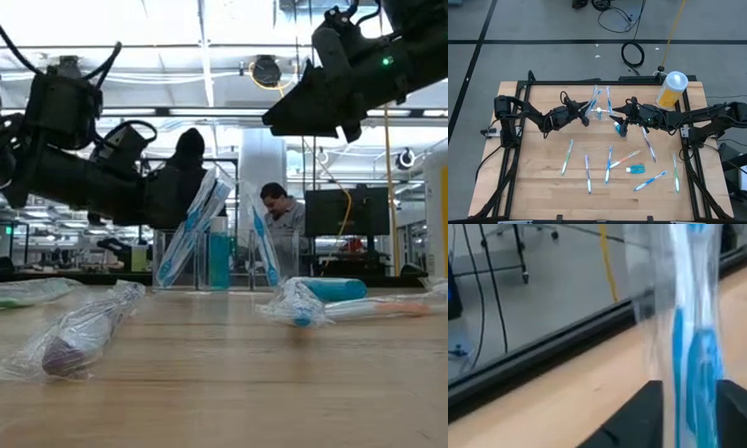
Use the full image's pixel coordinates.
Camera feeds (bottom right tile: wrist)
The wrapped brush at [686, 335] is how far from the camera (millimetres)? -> 120 mm.
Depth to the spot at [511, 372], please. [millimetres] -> 277 mm.
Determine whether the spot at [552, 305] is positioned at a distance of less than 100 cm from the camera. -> No.
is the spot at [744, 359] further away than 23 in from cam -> No.
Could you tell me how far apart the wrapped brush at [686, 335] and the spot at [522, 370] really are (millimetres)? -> 187 mm.
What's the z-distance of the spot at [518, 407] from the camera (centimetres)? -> 26 cm.
